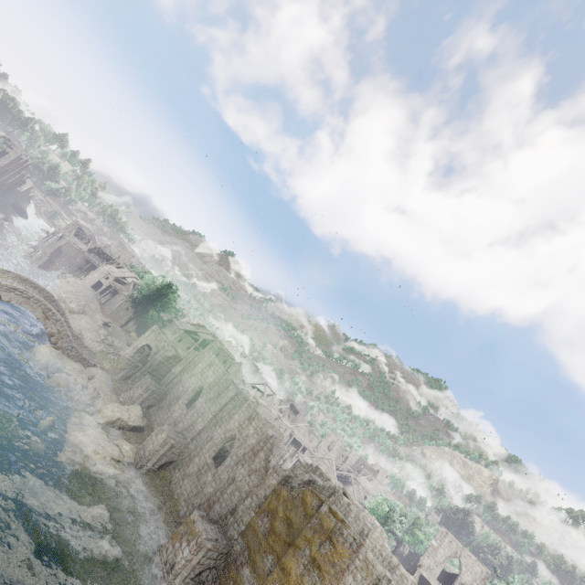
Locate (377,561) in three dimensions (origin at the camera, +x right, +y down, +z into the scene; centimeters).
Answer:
(494, 1572, 1708)

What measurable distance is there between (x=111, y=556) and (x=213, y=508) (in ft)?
24.3

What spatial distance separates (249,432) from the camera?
1044 inches

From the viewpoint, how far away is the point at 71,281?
192 feet

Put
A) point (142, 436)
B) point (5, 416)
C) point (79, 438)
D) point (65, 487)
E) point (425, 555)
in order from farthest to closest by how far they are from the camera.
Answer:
point (425, 555), point (142, 436), point (79, 438), point (5, 416), point (65, 487)

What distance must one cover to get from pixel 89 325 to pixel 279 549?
137 feet

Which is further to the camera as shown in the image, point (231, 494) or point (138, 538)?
point (231, 494)

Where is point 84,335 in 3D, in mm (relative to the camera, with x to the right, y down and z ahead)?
(-29704, 6071, 41781)

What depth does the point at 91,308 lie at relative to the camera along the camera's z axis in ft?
169

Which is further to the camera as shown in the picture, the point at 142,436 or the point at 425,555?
the point at 425,555

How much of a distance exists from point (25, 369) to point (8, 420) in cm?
786

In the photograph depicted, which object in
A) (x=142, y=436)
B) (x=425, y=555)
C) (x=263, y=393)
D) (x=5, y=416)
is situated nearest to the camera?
(x=5, y=416)

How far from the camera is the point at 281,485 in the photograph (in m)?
22.0

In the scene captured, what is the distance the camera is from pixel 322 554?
1833 cm

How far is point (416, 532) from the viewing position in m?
48.1

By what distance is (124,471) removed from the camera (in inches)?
952

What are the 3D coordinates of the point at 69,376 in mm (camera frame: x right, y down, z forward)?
(-23340, 8734, 30547)

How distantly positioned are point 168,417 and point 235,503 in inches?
532

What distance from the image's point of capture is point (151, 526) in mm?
21703

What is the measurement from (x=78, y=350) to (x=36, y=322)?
908 cm

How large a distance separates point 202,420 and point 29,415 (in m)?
13.7

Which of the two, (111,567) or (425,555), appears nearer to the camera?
(111,567)

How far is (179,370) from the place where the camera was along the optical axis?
36.3 metres
